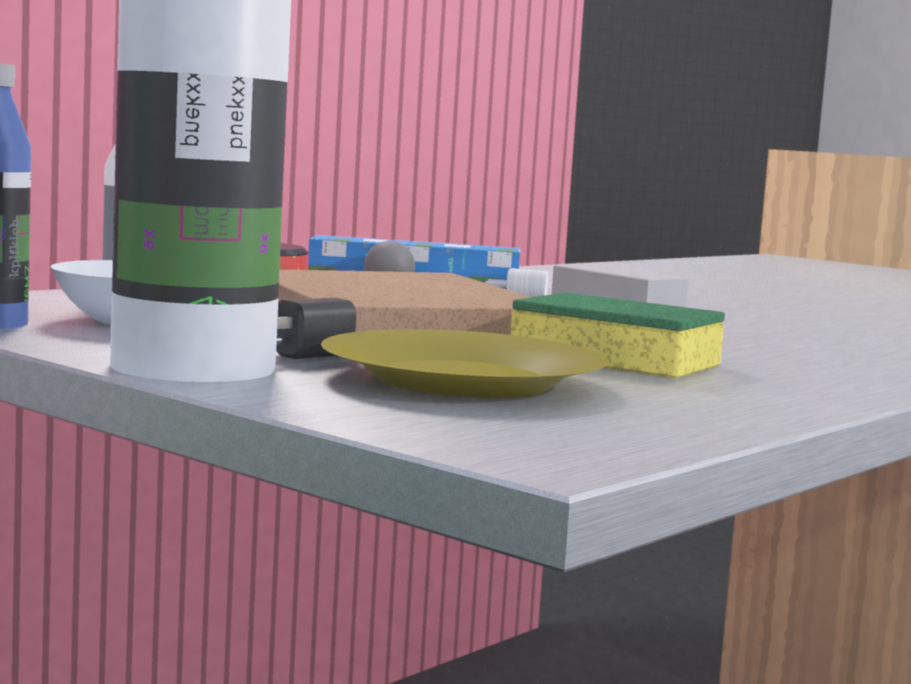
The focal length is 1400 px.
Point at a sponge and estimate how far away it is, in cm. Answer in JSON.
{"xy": [625, 331], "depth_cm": 83.1}
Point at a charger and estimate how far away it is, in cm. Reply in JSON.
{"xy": [524, 282], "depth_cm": 115.1}
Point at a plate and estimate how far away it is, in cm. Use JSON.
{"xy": [464, 360], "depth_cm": 81.1}
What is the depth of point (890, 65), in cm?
419.7
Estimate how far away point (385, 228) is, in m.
1.828
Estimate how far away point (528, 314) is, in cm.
86.4
